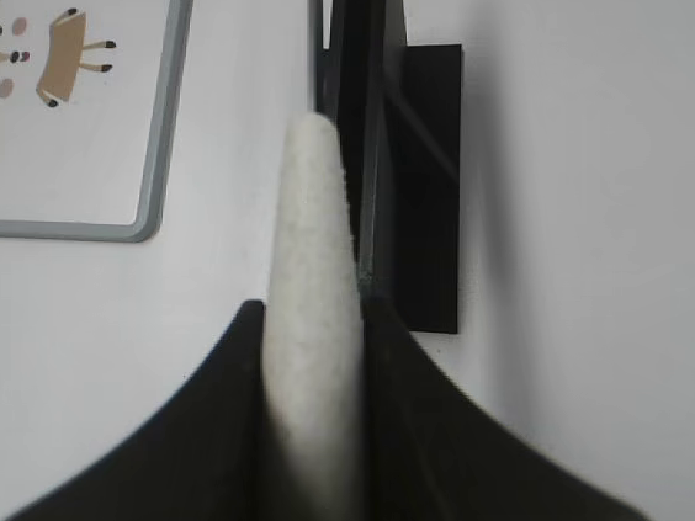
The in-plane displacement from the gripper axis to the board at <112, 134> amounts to 11.5 cm to the left and 2.8 cm down.
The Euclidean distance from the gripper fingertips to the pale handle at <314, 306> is 2.6 cm.
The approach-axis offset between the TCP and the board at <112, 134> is 25.0 cm.
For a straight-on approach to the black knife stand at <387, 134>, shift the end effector 2.9 cm to the right and 0.9 cm up.
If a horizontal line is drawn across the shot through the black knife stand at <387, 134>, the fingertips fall below it.
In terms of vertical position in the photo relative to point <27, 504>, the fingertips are further up.
